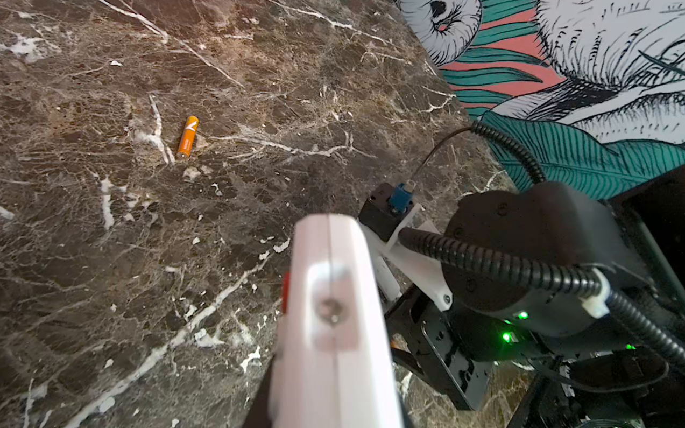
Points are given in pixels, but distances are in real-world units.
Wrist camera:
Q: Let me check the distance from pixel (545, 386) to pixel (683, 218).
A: About 0.348 metres.
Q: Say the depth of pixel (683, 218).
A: About 0.191 metres.
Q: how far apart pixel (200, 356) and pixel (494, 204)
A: About 0.217 metres.
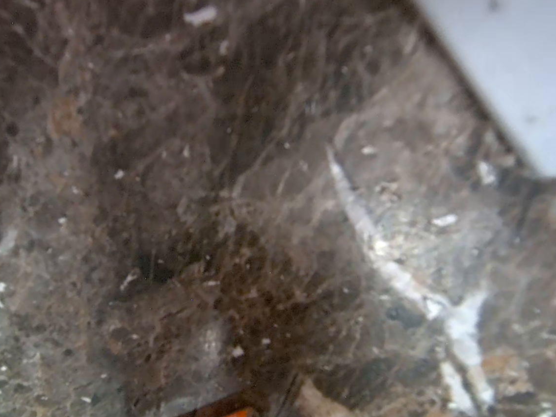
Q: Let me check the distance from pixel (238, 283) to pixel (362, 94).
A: About 0.046 metres.
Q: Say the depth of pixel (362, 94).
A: About 0.072 metres.
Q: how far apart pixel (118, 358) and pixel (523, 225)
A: About 0.102 metres.
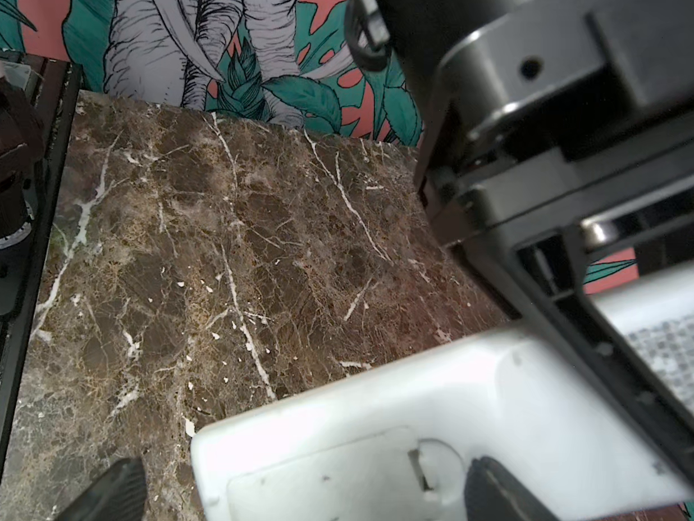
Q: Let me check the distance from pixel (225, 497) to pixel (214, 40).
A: About 0.640 metres.
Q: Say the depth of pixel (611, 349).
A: About 0.088 metres.
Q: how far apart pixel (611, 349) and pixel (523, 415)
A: About 0.027 metres.
